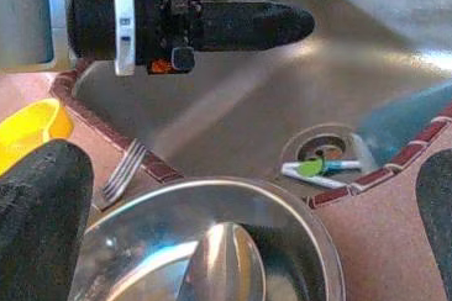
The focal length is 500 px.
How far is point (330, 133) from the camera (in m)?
0.524
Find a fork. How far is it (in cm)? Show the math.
Pixel: (110, 193)
Edges: (97, 209), (143, 146)
Size in pixels = sqrt((143 - 97)**2 + (209 - 146)**2) = 78 px
Real size ~ 4.9 cm
Distance = focal length * real size / size in pixels = 500 * 4.9 / 78 = 31.4 cm
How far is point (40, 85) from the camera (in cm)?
52.5
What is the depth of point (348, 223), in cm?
21.1
